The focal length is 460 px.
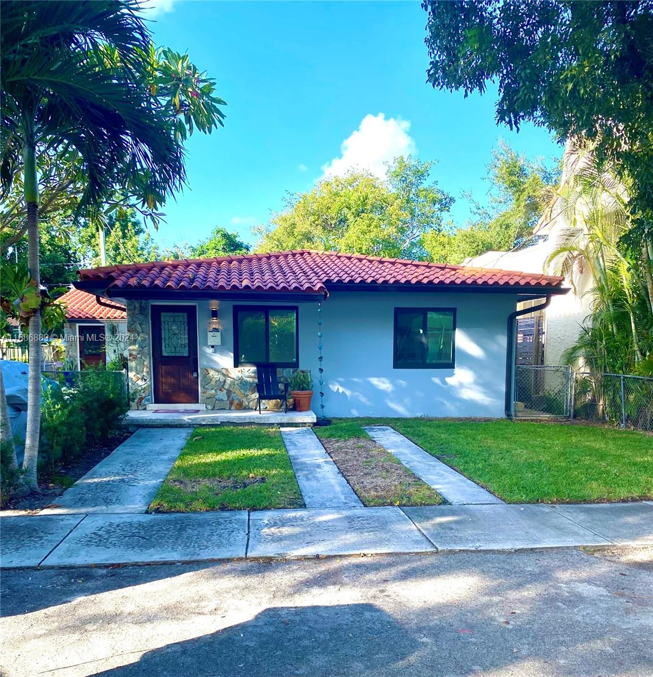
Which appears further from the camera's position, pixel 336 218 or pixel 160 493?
pixel 336 218

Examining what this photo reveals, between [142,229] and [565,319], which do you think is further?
[142,229]

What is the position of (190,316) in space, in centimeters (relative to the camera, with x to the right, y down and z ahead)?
(-290, -46, 979)

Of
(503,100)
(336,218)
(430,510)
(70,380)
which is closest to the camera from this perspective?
(430,510)

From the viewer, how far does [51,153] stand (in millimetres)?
7477

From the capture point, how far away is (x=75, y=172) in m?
6.65

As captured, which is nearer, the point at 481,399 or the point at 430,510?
the point at 430,510

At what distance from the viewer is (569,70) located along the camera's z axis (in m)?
5.07

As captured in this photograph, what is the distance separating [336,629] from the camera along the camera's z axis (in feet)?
9.26

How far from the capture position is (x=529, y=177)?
2614cm

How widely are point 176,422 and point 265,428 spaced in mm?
1697

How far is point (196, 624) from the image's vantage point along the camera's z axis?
112 inches

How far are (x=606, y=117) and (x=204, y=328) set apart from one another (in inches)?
302

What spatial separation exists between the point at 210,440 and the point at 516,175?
2531 cm

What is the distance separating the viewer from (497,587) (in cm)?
332

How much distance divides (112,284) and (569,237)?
10100 mm

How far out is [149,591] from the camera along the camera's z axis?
3215 mm

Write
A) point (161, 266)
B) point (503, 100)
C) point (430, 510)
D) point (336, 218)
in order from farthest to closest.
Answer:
1. point (336, 218)
2. point (161, 266)
3. point (503, 100)
4. point (430, 510)

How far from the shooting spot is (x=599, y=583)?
134 inches

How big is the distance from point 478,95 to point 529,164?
23.1 m

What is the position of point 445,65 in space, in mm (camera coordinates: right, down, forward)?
(1567, -3599, 6078)

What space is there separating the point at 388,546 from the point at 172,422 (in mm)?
5959

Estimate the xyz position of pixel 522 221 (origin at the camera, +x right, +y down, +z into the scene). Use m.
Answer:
(10.85, -6.44, 25.48)
